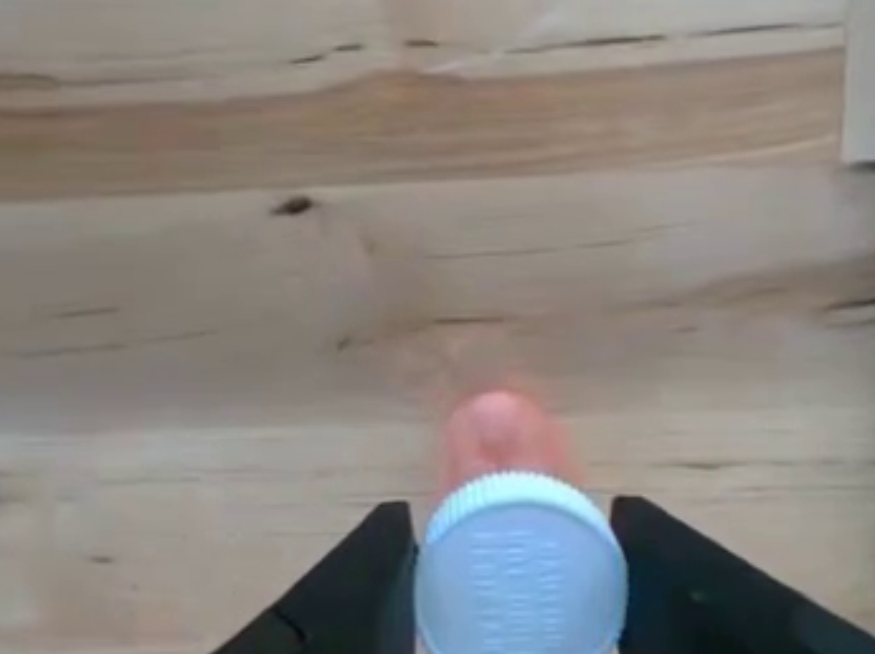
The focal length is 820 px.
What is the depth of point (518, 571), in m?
0.09
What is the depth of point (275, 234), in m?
0.15
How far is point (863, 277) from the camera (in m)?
0.15
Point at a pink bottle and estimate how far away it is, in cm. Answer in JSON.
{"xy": [493, 429], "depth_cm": 15.3}
